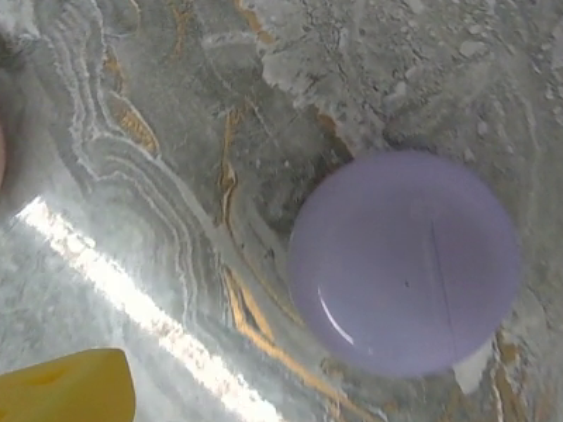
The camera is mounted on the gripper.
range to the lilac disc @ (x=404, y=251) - 11 cm
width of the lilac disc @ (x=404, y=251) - 5 cm
